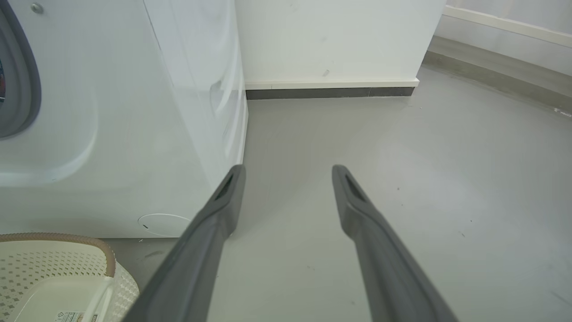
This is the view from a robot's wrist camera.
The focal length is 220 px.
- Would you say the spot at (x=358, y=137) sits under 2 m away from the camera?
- yes
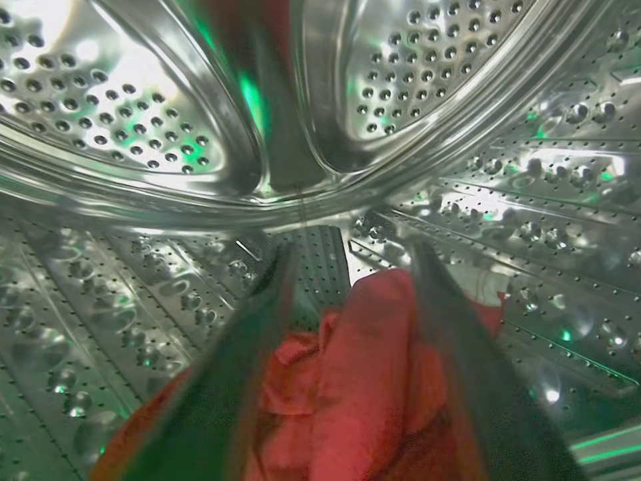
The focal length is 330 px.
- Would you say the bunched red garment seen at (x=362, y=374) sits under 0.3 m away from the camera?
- yes
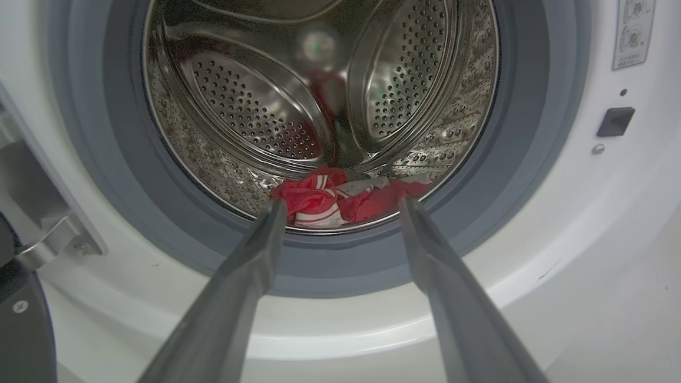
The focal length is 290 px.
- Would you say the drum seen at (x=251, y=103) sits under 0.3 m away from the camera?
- no
